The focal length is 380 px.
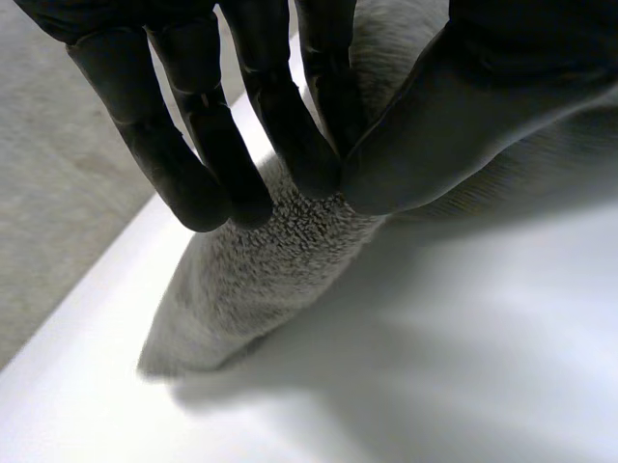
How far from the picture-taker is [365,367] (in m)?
0.267

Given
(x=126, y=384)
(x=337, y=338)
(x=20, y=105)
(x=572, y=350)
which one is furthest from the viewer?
(x=20, y=105)

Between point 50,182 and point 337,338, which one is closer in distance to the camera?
point 337,338

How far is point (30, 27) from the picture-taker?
0.548 m

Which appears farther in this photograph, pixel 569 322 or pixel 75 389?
pixel 75 389

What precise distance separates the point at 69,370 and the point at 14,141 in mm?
340

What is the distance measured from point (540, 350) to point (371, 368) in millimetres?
105

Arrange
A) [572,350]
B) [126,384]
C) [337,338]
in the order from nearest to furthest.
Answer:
[572,350] < [337,338] < [126,384]

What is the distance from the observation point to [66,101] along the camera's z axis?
58.1 cm

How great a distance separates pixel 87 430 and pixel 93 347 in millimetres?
110

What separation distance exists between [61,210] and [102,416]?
13.78 inches

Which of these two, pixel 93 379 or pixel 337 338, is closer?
pixel 337 338

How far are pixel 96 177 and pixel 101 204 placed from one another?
0.045 m

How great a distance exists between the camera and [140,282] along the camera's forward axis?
1.621 ft

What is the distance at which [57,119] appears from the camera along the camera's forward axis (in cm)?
57.5

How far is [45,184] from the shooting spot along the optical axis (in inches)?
22.41

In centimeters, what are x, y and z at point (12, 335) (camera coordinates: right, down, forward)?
(-43.6, 14.8, 55.0)

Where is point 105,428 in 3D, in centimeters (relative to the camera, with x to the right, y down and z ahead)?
(-19.9, 19.0, 36.6)

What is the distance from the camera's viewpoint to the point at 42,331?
1.836 feet

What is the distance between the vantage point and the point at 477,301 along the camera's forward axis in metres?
0.258

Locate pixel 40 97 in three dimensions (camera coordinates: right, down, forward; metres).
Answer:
(-0.401, -0.204, 0.558)

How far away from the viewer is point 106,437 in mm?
358

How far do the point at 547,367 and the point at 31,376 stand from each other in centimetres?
58.1
